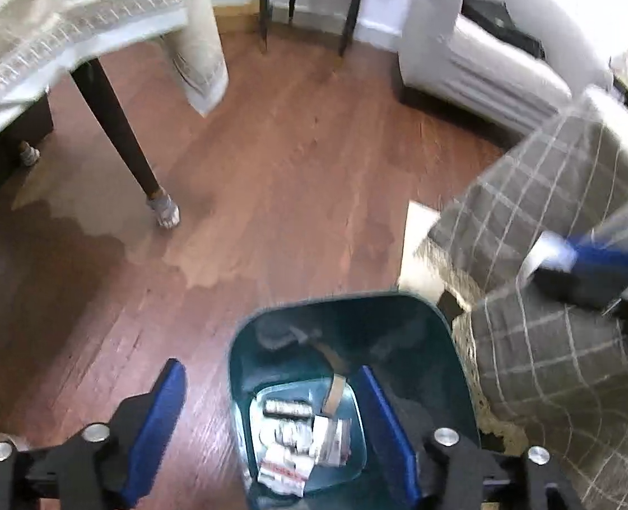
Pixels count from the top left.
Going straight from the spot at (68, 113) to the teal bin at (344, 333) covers 110.8 cm.
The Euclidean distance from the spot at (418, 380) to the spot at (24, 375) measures 66.4 cm.
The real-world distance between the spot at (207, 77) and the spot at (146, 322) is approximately 42.4 cm.
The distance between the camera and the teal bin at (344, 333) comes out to 42.3 cm.
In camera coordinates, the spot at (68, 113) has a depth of 85.7 cm.
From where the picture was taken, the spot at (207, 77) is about 40.5 cm away.
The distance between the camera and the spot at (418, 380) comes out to 38.4 cm.
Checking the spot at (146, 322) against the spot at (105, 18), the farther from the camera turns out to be the spot at (146, 322).
